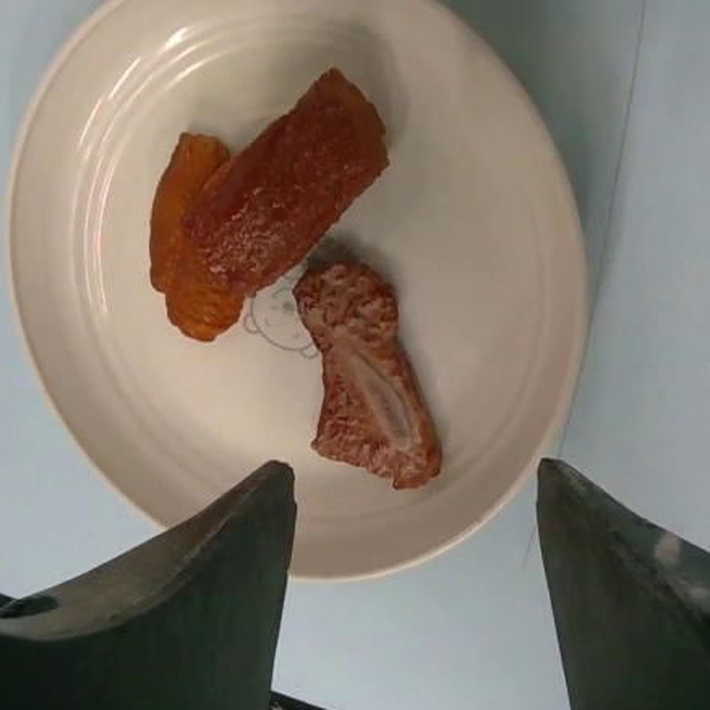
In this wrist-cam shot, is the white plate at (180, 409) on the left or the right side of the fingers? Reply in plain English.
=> To bring the tool in line with the white plate at (180, 409), nudge it left.
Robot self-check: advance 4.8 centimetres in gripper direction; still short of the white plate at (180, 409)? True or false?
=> true
